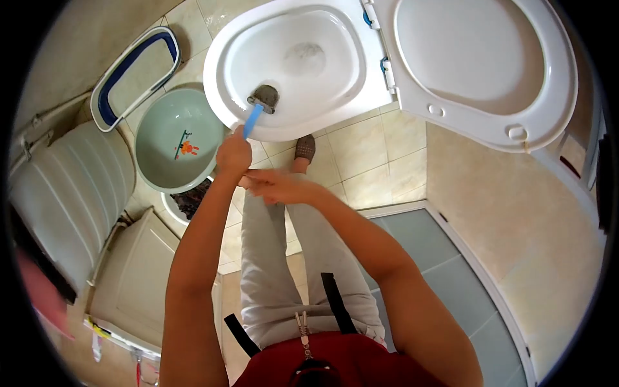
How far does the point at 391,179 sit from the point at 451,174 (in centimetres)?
39.5

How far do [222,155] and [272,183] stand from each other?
0.122 meters

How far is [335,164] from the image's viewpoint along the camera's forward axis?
3.402 feet

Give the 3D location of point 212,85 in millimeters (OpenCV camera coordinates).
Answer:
(-230, -231, 386)

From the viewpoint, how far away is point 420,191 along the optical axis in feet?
4.226

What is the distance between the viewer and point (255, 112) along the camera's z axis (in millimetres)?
472

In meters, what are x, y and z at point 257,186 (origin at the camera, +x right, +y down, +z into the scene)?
(-0.099, 0.007, 0.367)

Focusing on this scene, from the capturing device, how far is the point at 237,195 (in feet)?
3.344

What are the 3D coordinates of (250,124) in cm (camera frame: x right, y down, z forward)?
(-14.8, -14.6, 46.3)

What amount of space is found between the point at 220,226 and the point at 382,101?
1.599ft

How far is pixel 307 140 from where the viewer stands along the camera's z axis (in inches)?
35.66

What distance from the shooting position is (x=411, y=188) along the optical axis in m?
1.230

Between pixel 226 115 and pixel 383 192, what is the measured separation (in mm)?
1043

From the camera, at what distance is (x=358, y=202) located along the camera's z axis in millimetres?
1198

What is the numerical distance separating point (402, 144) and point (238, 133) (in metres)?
0.954

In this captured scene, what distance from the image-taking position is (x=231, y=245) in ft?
3.957

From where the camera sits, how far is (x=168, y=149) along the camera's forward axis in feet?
2.347

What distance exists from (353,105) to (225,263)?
1.328m
